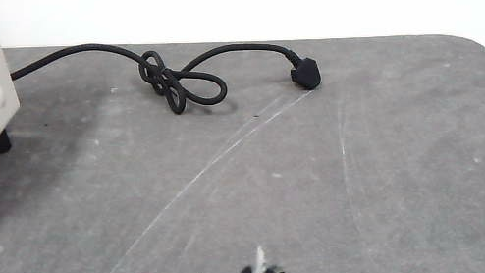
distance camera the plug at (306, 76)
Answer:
Its depth is about 21.2 inches.
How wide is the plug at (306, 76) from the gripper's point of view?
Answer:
1.4 inches, roughly.
